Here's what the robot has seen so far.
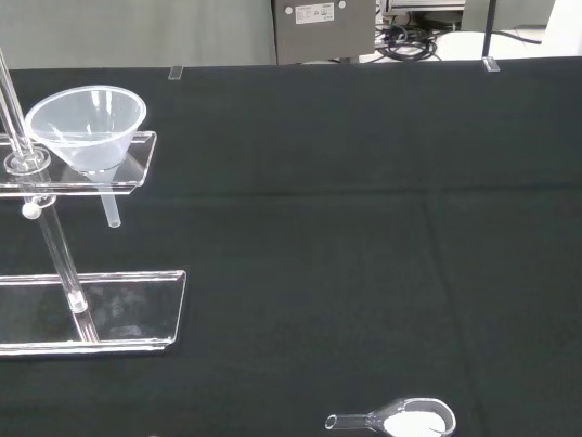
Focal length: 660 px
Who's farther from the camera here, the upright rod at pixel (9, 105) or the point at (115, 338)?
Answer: point at (115, 338)
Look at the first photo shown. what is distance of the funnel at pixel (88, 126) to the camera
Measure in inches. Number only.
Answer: 21.8
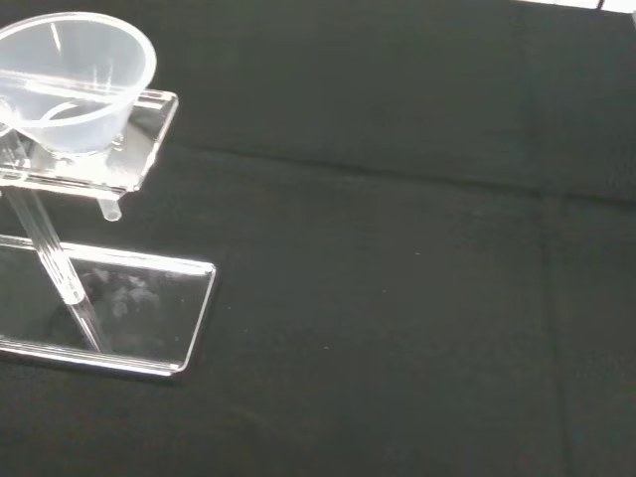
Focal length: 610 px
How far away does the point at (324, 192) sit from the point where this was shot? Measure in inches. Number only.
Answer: 22.0
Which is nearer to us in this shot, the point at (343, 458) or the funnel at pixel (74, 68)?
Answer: funnel at pixel (74, 68)
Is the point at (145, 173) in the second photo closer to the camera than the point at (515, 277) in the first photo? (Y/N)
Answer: Y.
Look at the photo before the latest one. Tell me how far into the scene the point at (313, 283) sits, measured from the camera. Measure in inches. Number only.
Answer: 27.1
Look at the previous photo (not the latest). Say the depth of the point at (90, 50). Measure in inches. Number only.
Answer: 56.5
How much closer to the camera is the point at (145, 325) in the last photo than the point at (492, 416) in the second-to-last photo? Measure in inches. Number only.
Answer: 4.1
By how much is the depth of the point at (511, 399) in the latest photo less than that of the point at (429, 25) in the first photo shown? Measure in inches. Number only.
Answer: 77.5
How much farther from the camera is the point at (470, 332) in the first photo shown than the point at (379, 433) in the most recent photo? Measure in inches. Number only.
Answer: 8.5
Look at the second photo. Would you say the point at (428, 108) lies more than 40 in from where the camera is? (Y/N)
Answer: N.
